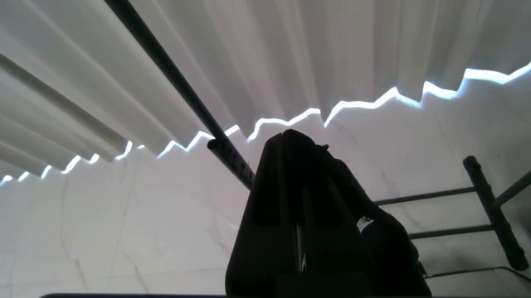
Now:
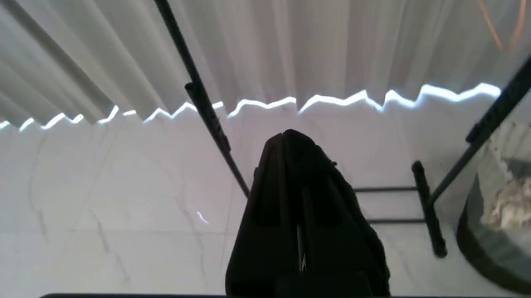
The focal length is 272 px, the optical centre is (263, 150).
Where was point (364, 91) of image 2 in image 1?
[395, 88]
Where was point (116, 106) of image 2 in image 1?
[129, 141]
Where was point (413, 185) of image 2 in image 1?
[470, 185]
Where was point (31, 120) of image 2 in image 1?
[50, 167]
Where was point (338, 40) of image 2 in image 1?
[359, 38]
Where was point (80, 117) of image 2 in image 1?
[96, 156]
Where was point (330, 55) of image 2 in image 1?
[352, 54]
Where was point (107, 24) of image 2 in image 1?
[107, 64]
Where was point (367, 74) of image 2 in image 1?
[397, 69]
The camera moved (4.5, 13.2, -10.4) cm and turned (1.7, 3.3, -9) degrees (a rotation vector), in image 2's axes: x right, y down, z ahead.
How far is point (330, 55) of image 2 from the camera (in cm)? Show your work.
Same point in image 1: (352, 54)
Lens distortion: small
Without the rotation = (352, 54) rotated by (-1.7, -3.3, 9) degrees = (347, 78)
Shift in y = 78 − 55 = 23 px
Pixels from centre = 78 − 150 = -72 px
Depth = (focal length × move down − pixels from centre × move ahead) / shift = (272 × 13.2 − (-72) × (-10.4)) / 23 = (3590.4 − 748.8) / 23 = 2841.6 / 23 = 123.5 cm
